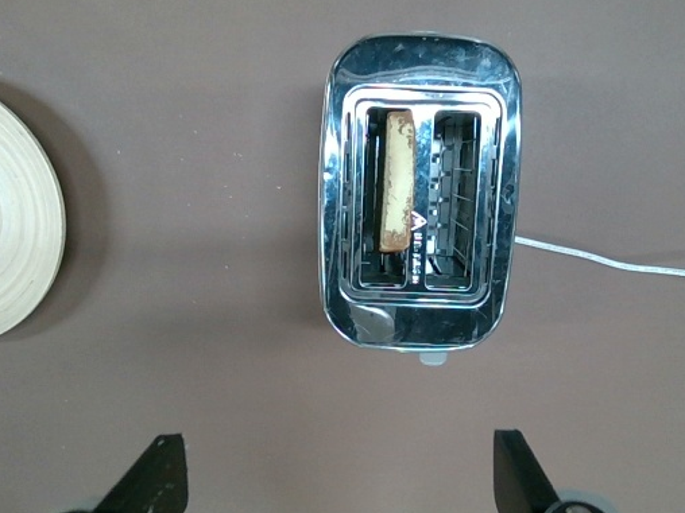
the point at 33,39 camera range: 578mm
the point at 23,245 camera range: 593mm
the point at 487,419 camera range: 618mm
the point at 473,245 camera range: 419mm
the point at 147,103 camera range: 581mm
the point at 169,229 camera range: 605mm
